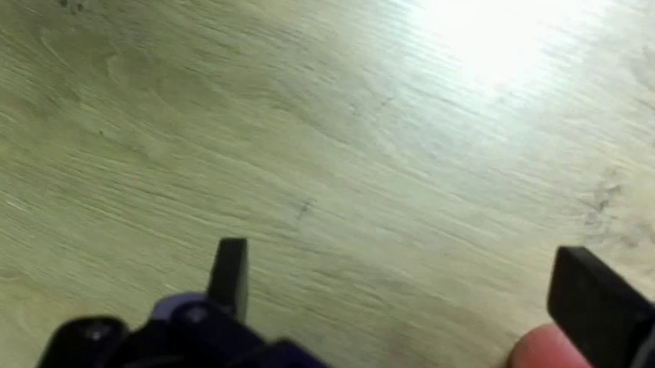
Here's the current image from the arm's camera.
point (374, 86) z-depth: 31.9 cm
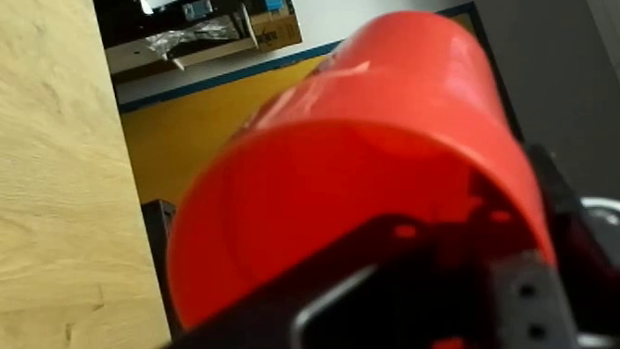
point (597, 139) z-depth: 390.5 cm
